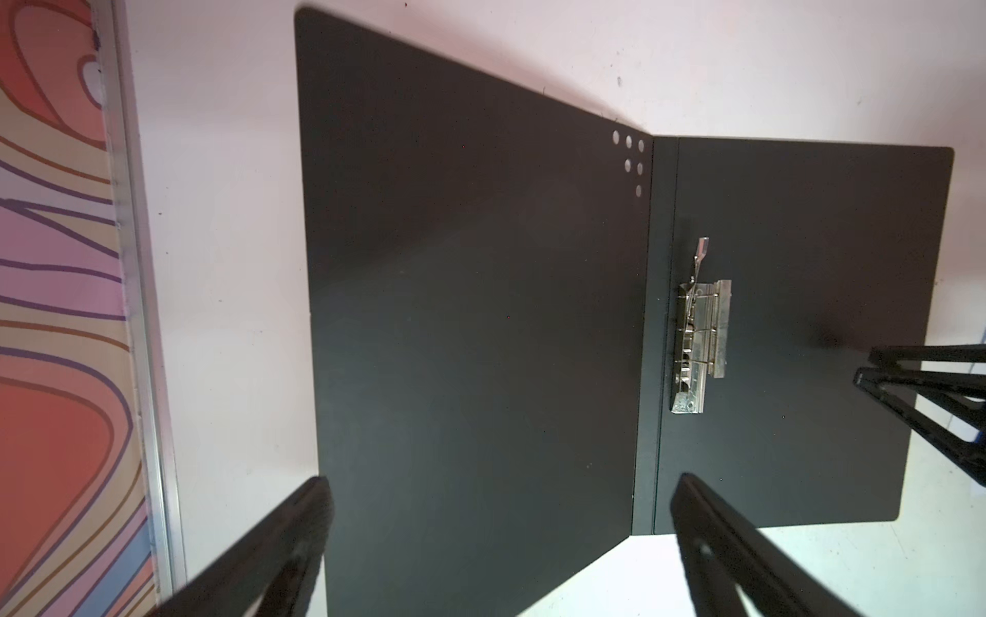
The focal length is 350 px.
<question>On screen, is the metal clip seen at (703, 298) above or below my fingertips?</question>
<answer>Above.</answer>
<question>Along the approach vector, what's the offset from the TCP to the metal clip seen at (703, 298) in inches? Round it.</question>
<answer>About 7 inches.</answer>
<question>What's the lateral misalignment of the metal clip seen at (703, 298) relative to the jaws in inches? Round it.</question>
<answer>Right 7 inches.</answer>
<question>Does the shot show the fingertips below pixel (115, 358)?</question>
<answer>Yes.</answer>
